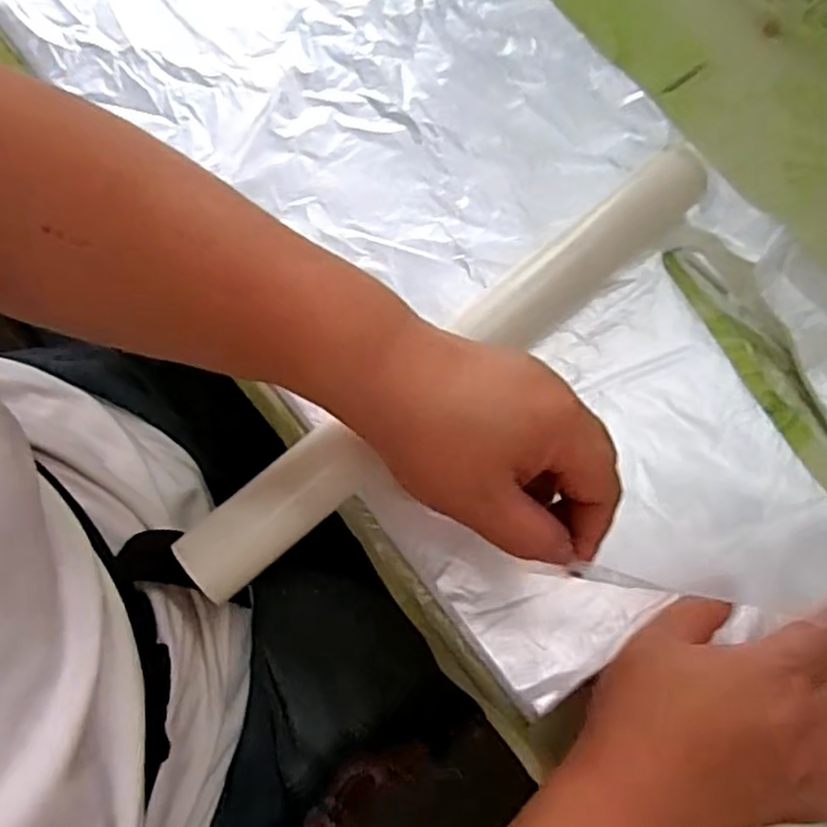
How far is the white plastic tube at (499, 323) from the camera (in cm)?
38.6
